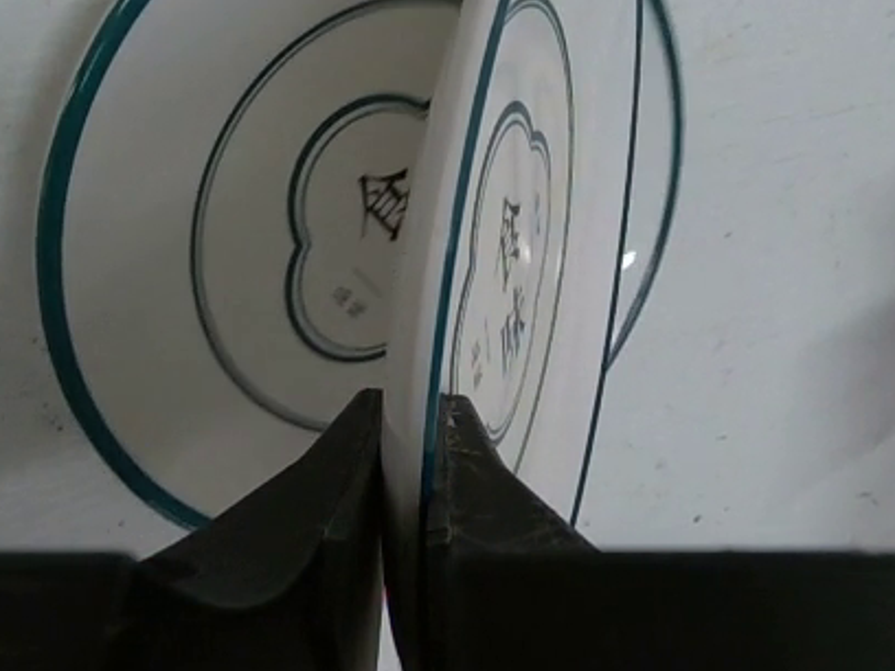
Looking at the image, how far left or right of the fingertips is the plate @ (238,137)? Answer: left: 4.1 cm
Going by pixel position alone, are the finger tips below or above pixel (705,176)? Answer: below
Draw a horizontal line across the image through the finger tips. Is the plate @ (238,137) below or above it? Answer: above
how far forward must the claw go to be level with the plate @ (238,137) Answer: 7.1 cm
